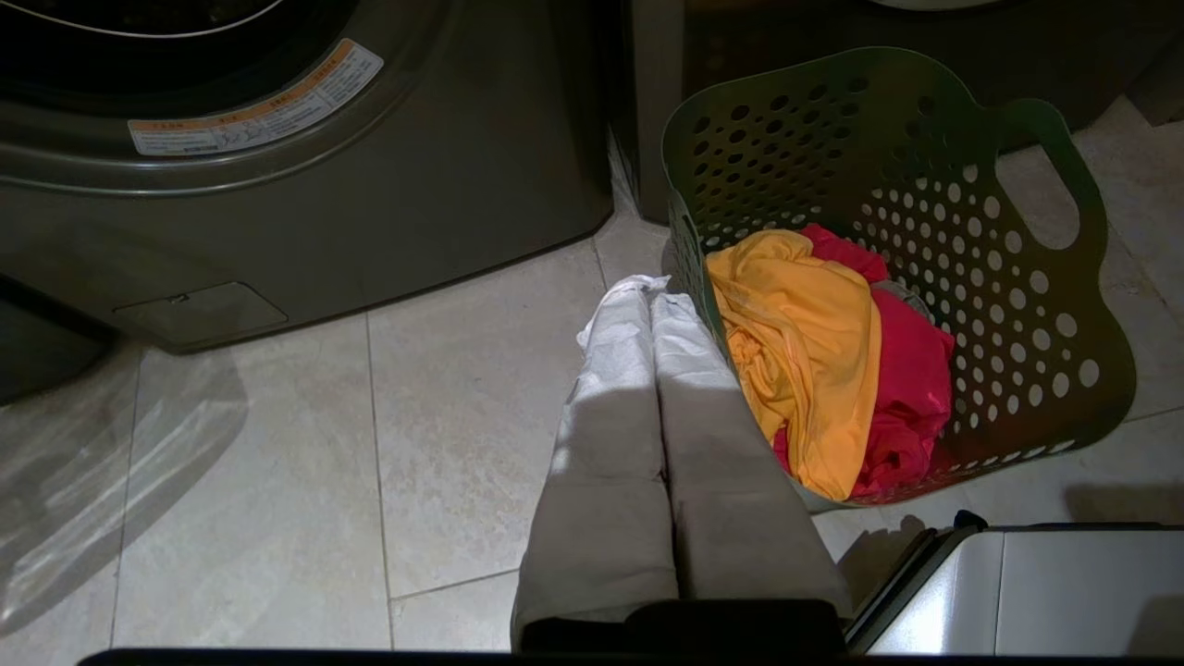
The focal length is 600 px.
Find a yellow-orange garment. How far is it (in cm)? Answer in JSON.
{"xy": [795, 343], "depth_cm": 58.4}
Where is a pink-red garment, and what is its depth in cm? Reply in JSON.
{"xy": [906, 388], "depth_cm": 60.3}
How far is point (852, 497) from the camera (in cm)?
59.1
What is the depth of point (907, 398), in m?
0.603
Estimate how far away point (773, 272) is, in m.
0.622
